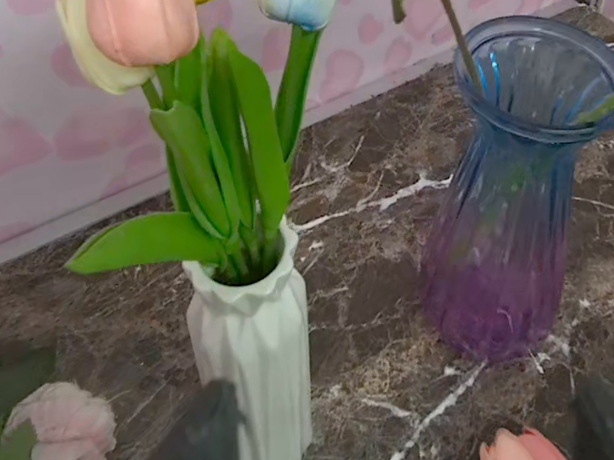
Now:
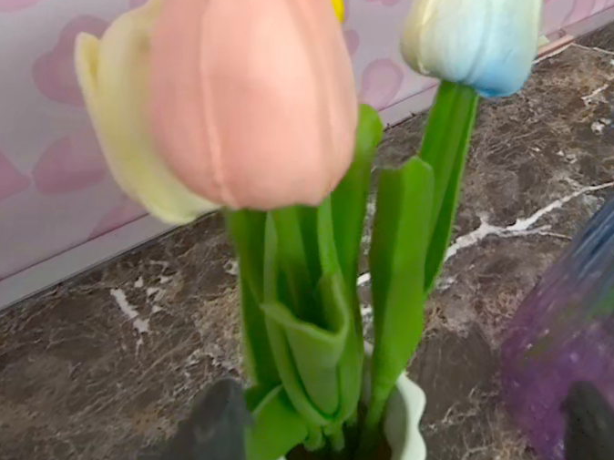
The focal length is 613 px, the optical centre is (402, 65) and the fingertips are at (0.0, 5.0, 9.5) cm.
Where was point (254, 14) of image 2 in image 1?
out of view
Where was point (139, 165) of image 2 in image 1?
[88, 55]
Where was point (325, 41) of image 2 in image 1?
out of view
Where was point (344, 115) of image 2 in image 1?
[179, 17]
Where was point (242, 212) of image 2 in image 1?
[144, 76]
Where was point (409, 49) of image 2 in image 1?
[258, 2]
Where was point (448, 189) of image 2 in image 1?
[297, 87]
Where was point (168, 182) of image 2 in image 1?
[100, 59]
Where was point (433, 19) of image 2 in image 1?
out of view
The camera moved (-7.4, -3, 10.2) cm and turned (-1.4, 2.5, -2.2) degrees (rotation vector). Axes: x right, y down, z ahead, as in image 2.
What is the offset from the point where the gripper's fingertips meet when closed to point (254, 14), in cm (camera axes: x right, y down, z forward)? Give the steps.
Same point in image 1: out of view, so can't triangulate
Depth ≈ 9.5 cm
Right of the camera = (x − centre x) × depth ÷ focal length = (254 − 402) × 9.5 ÷ 613 = -2.3 cm
Down from the camera = (y − centre y) × depth ÷ focal length = (14 − 65) × 9.5 ÷ 613 = -0.8 cm
From the fingertips = (right, down, depth) − fingertips = (-2.3, -0.8, 9.5) − (0.0, 5.0, 9.5) = (-2.3, -5.8, 0.0) cm
If I closed now, would that point be between the fingertips? no
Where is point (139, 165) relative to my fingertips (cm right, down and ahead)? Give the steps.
Same point in image 1: (88, 55)
Lens distortion: small
Without the rotation = (88, 55) rotated by (1.4, -2.5, 2.2) degrees = (54, 27)
Shift in y = 27 − 165 = -138 px
Pixels from centre = 27 − 65 = -38 px
Depth = (focal length × move down − pixels from centre × move ahead) ÷ shift = (613 × (-3) − (-38) × 10.2) ÷ (-138) = (-1839 − (-387.6)) ÷ (-138) = -1451.4 ÷ (-138) = 10.5 cm
Right of the camera = (x − centre x) × depth ÷ focal length = (139 − 402) × 10.5 ÷ 613 = -4.5 cm
Down from the camera = (y − centre y) × depth ÷ focal length = (165 − 65) × 10.5 ÷ 613 = 1.7 cm
From the fingertips = (right, down, depth) − fingertips = (-4.5, 1.7, 10.5) − (0.0, 5.0, 9.5) = (-4.5, -3.3, 1.0) cm
If I closed now, would that point be between the fingertips? no
